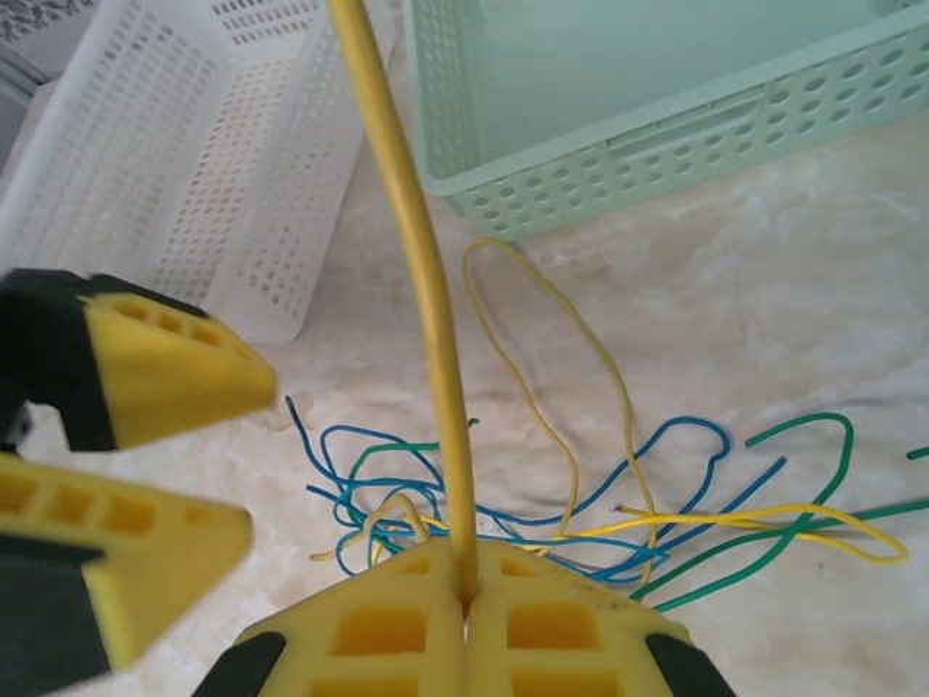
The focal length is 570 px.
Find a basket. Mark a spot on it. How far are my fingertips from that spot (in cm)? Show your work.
Where the fingertips would meet: at (468, 570), depth ≈ 9.3 cm
Basket: at (624, 131), depth ≈ 25.2 cm
Ahead = object depth - fingertip depth = 25.2 - 9.3 = 15.9 cm
Right of the fingertips ≈ 7.0 cm
Down from the fingertips ≈ -13.4 cm
Total distance = sqrt(ahead^2 + right^2 + down^2) = sqrt(15.9^2 + 7.0^2 + (-13.4)^2) = 21.9 cm
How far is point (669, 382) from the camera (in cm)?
29.0
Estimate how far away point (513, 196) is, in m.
0.306
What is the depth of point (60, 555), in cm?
11.0
